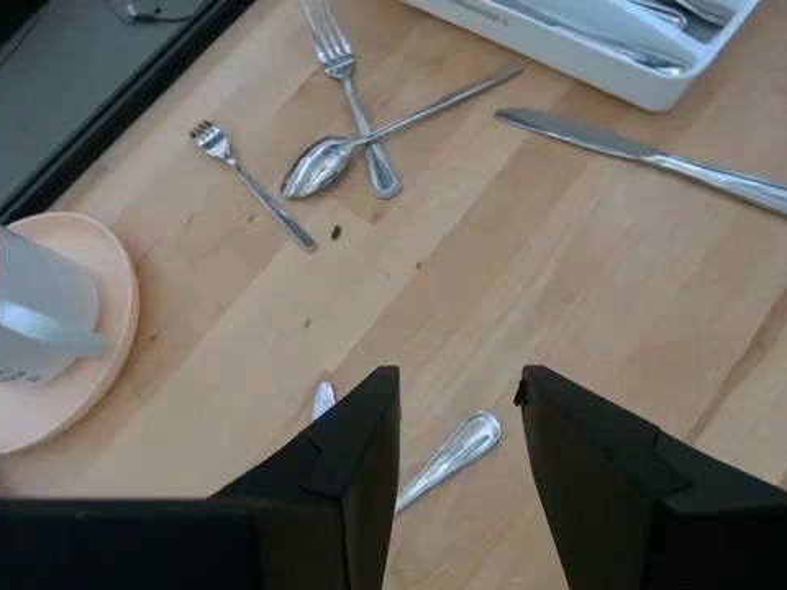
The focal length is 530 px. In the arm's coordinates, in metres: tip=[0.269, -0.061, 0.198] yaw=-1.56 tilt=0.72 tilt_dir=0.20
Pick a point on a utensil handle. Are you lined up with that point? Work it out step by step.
Utensil handle: pixel (450, 456)
Spot straight below the gripper: (487, 459)
Error right in the picture ≈ -0.021 m
Error up in the picture ≈ 0.002 m
Picture right, in the arm's axes = (cos(yaw), sin(yaw)) = (cos(-1.56), sin(-1.56)) = (0.011, -1.000)
Picture up, in the arm's axes = (-sin(yaw), cos(yaw)) = (1.000, 0.011)
Move = error right × picture right + error up × picture up = -0.021 × (0.011, -1.000) + 0.002 × (1.000, 0.011) = (0.002, 0.021) m
New position = tip + move = (0.269, -0.061) + (0.002, 0.021) = (0.271, -0.040) m
Length of the move = √(0.002² + 0.021²) = 0.021 m
Lined up (within 0.02 m)? 0.021 ≥ 0.02, so no
